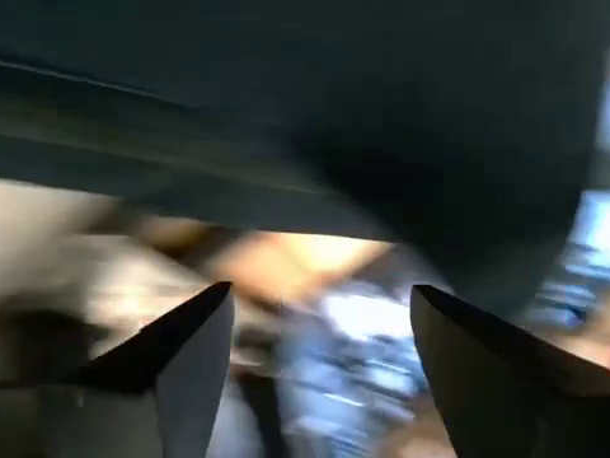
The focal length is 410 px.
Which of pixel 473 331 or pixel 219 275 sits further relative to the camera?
pixel 219 275

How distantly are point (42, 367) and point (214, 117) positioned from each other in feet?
0.452

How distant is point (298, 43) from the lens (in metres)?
0.176

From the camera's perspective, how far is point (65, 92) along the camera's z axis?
0.148m

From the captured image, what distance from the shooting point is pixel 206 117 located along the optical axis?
7.05 inches

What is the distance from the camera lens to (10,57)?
0.133 m

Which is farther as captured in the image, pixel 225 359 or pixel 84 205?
pixel 84 205

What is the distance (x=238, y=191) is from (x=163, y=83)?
6.7 cm

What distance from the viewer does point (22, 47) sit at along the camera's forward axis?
13.3 centimetres

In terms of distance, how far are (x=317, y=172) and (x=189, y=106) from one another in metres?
0.080

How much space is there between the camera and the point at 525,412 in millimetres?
65

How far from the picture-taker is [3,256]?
17.9 centimetres

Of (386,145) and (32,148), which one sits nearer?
(32,148)

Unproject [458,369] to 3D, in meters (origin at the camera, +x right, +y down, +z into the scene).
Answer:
(0.030, 0.028, 0.083)

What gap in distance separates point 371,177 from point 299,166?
4.9 centimetres

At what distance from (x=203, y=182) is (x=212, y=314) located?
0.420 feet

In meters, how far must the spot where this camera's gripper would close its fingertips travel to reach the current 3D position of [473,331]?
0.041

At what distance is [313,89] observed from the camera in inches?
7.59

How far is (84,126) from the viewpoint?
0.159 metres

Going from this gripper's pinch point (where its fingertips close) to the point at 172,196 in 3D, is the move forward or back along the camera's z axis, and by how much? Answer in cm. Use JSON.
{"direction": "forward", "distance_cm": 8.7}

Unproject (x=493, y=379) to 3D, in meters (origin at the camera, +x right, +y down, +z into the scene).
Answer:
(0.032, 0.026, 0.072)

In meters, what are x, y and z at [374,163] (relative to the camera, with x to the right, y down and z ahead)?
(0.039, -0.037, 0.238)

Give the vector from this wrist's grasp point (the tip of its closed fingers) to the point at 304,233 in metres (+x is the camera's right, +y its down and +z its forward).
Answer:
(-0.005, -0.016, 0.147)

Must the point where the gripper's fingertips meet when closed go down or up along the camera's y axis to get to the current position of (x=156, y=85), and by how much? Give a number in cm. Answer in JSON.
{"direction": "up", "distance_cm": 7.6}

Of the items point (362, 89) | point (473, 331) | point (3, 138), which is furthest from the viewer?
point (362, 89)

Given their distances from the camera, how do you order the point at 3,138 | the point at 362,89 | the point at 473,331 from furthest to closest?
the point at 362,89 → the point at 3,138 → the point at 473,331
